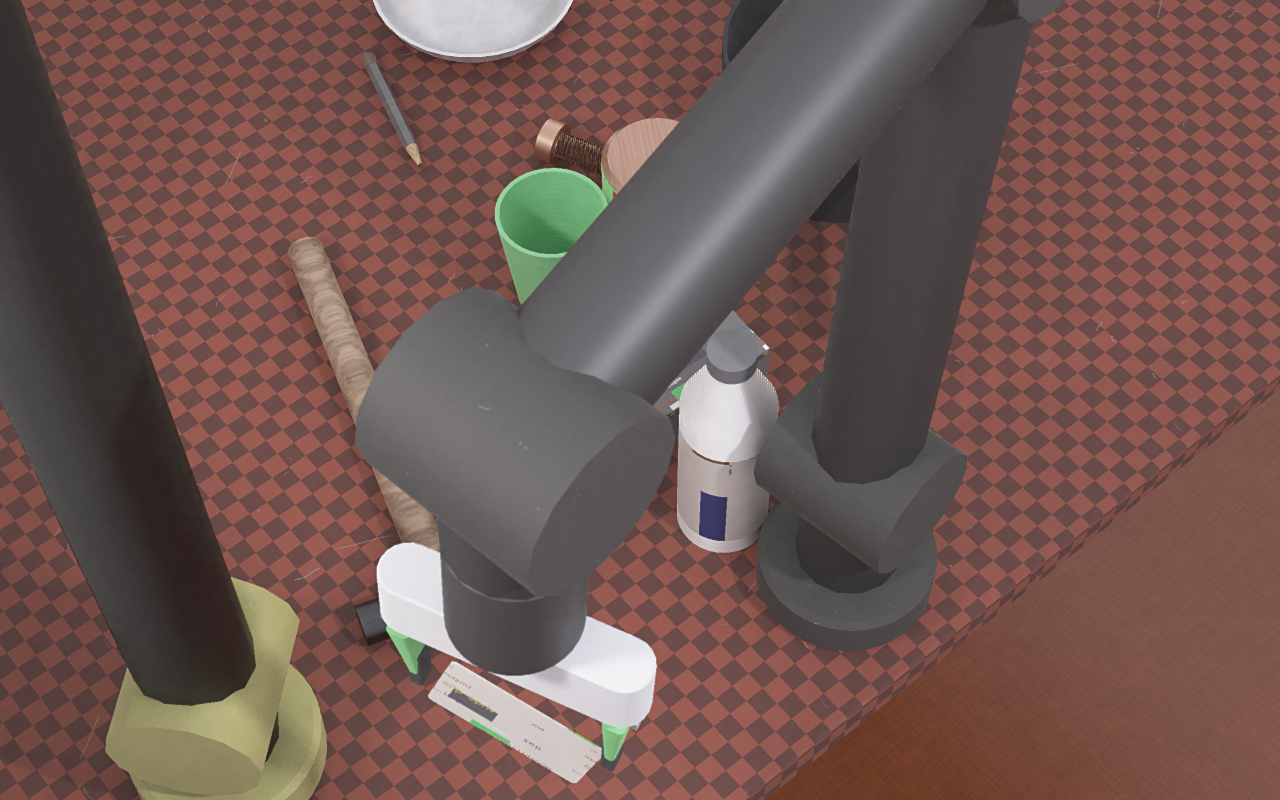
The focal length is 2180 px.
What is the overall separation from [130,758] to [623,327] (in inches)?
20.68

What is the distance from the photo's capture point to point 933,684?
2.240m

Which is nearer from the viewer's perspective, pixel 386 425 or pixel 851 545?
pixel 386 425

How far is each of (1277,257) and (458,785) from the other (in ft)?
2.243

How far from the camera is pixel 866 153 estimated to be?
1.057 metres

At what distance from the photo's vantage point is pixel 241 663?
1192 mm

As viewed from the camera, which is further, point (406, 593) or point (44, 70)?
point (406, 593)

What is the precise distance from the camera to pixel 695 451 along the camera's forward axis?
1.313m

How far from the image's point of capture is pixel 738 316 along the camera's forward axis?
145.6cm

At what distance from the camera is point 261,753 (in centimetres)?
121.2

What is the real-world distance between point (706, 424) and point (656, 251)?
451mm

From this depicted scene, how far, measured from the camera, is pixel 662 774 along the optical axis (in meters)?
1.316

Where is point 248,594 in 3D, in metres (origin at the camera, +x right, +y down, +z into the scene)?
(-0.221, 0.110, 1.231)

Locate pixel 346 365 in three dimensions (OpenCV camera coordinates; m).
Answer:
(-0.195, -0.023, 1.451)

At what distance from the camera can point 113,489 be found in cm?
100.3

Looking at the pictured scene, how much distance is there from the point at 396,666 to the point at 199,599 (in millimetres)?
262

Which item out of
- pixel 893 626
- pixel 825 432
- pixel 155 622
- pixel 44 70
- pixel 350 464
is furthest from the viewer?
pixel 350 464

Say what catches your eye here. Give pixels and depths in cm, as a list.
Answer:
- cup [544, 221]: 149.4 cm
- pencil [392, 106]: 159.6 cm
